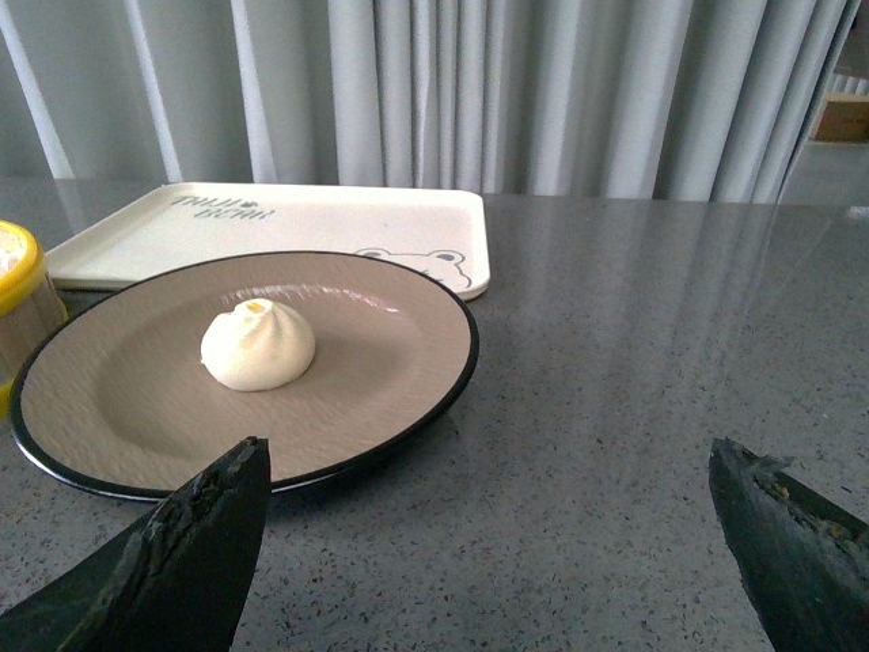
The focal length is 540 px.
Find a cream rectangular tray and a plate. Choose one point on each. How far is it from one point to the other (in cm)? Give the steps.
Cream rectangular tray: pixel (429, 231), depth ~ 56.7 cm
Plate: pixel (118, 408), depth ~ 26.0 cm
Difference across the image ~ 20.5 cm
Depth difference = 56.7 - 26.0 = 30.7 cm
Distance = sqrt(difference across the image**2 + depth difference**2) = sqrt(20.5**2 + 30.7**2) = 36.9 cm
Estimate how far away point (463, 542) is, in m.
0.24
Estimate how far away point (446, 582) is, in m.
0.22
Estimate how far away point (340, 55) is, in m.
0.62
